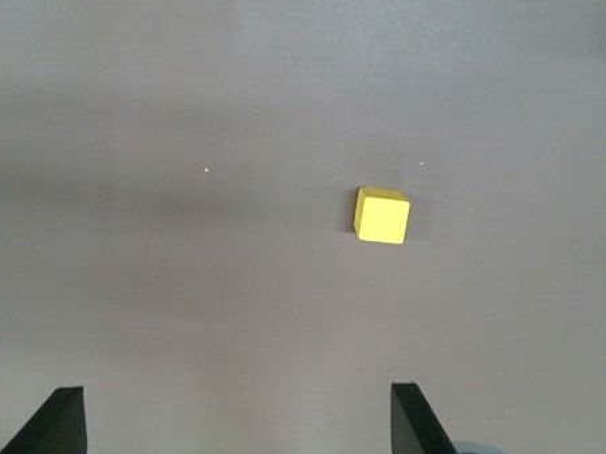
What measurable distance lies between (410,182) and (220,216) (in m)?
0.226

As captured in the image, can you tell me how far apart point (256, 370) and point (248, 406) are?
5.8 centimetres

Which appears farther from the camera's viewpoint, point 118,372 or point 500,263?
point 118,372

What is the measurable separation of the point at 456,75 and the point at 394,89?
0.221 feet

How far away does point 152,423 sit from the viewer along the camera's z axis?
70.8 centimetres

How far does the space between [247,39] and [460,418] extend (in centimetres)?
55.2

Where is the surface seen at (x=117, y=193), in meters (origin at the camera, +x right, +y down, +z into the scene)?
(-0.221, -0.040, 0.604)

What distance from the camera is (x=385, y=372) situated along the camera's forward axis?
2.246 ft

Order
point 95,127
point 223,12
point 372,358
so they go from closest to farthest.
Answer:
point 223,12 → point 95,127 → point 372,358

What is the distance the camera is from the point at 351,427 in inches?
28.03

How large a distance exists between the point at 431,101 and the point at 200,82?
0.839 feet

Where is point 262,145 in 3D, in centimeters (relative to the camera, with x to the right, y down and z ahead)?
(-4.7, -9.4, 58.8)

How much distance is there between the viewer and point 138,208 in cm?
61.0

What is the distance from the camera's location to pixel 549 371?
0.685 meters

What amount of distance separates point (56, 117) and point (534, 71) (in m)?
0.533

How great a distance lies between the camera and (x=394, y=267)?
63.8 cm

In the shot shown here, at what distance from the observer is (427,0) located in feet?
1.774

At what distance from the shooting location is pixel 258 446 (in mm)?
721

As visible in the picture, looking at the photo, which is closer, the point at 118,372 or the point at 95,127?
the point at 95,127

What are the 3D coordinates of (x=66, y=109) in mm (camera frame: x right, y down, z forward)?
(-270, -135, 571)

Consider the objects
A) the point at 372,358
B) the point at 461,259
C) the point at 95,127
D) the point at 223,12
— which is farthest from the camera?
the point at 372,358

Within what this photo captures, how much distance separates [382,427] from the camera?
0.712 metres
